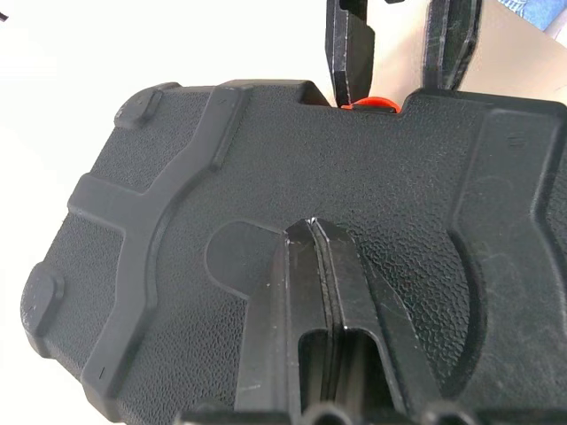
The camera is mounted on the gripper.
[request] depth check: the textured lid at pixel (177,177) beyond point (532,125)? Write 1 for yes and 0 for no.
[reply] 1
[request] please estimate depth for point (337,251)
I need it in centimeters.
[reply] About 8.0 cm.
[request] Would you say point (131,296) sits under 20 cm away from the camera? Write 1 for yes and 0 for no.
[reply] 1
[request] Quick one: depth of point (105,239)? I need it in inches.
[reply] I'd estimate 5.7 in.
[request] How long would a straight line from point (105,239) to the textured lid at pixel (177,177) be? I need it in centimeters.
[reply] About 4.1 cm, straight-line.
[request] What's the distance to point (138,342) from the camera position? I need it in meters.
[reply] The depth is 0.121 m.
